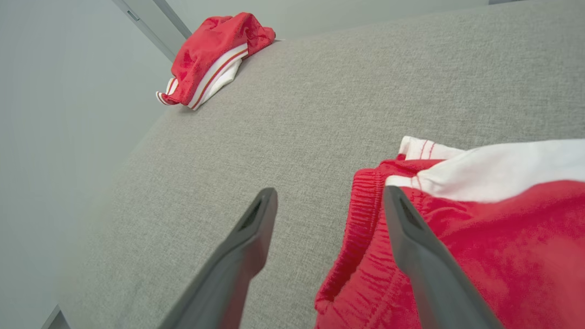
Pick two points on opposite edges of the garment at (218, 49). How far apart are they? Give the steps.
Physical span: about 20.9 cm
Opposite edges: (163, 103), (254, 16)
Apparent span = sqrt((254 - 163)^2 + (103 - 16)^2) = 126 px
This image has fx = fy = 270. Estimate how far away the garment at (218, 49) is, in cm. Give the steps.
Distance = focal length * physical span / apparent span = 270 * 20.9 / 126 = 44.8 cm
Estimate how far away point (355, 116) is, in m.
0.239
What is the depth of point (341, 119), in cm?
24.5
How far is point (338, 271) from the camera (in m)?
0.139
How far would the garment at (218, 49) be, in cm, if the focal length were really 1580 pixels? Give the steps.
Distance = focal length * physical span / apparent span = 1580 * 20.9 / 126 = 262.1 cm
